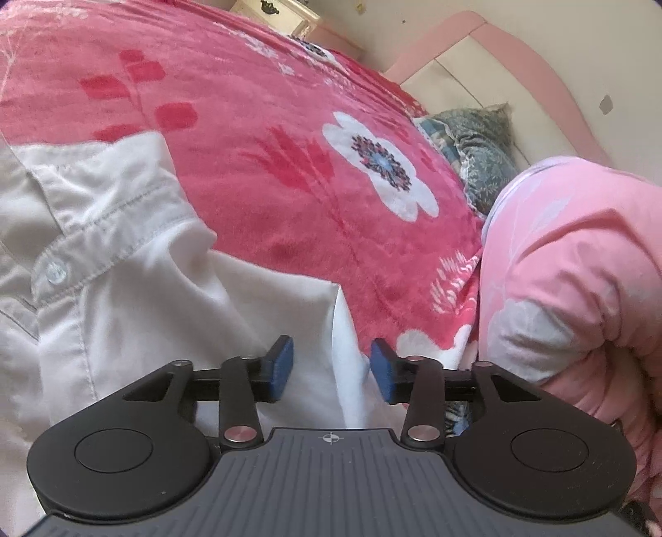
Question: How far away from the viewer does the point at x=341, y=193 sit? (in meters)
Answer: 0.309 meters

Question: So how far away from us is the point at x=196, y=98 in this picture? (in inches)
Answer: 9.5 inches

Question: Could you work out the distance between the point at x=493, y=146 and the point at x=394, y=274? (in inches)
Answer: 27.2 inches

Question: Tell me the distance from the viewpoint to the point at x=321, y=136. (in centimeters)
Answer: 36.0 centimeters

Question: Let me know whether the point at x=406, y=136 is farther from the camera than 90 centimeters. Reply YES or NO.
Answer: NO

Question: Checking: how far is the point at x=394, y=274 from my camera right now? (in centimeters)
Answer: 29.3 centimeters

